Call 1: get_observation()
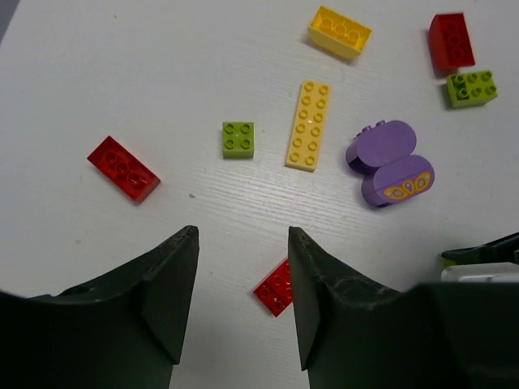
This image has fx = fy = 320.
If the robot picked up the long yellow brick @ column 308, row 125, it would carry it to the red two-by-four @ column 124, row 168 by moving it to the left in the frame.
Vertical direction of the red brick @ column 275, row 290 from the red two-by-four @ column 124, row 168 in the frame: down
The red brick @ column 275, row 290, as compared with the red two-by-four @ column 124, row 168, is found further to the right in the image.
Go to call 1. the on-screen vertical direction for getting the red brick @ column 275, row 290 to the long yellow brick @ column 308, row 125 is up
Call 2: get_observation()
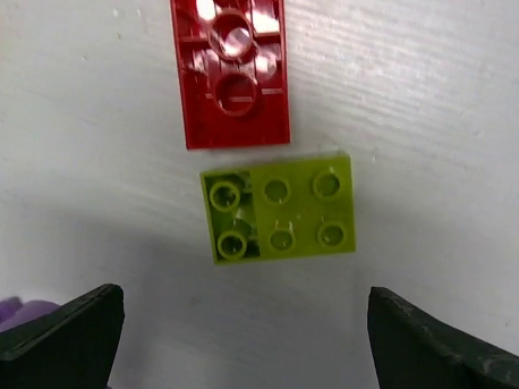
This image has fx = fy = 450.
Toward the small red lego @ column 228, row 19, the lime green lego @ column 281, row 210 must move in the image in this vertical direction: up.
